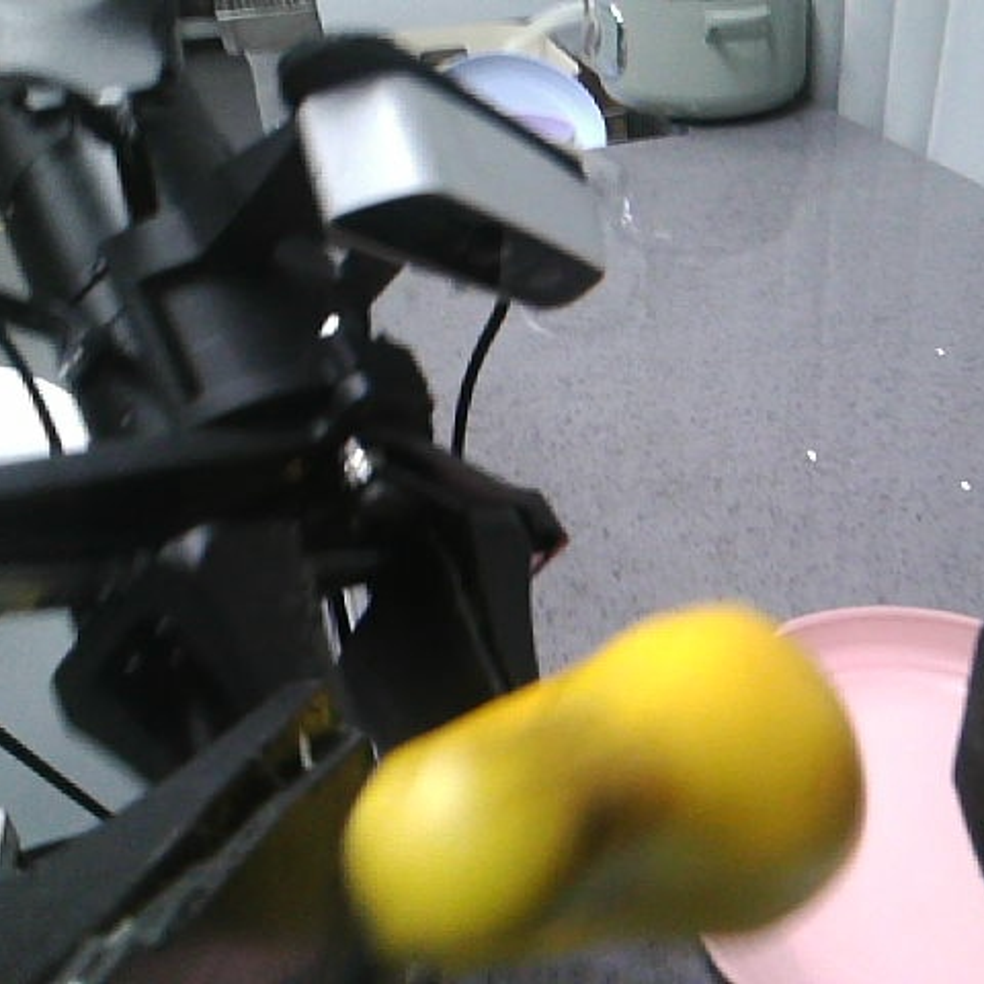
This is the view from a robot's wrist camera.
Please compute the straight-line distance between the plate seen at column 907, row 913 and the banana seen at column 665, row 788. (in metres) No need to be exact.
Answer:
approximately 0.30 metres
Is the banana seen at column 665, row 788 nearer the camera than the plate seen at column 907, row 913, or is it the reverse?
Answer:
the banana
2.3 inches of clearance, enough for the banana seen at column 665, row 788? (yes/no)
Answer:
yes
